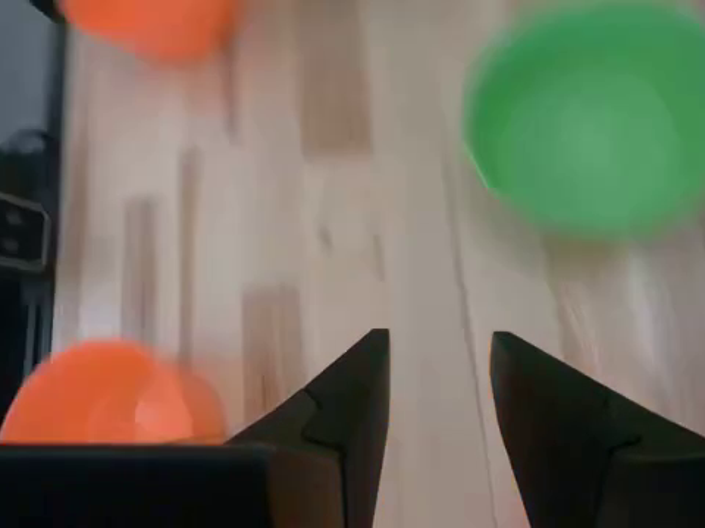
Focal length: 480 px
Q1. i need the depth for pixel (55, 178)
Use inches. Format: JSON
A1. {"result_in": 14.4}

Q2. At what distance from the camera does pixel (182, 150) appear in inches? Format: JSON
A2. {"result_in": 13.2}

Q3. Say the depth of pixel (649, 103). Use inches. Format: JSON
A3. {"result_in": 9.4}

